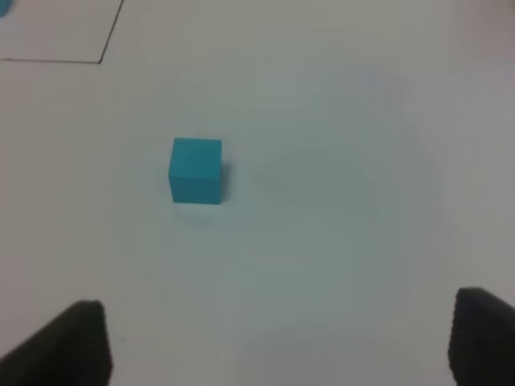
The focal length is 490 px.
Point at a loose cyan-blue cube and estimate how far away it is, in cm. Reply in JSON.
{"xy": [196, 170], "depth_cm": 39.2}
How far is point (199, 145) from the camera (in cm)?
40.8
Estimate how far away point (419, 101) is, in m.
0.51
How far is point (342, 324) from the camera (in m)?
0.36
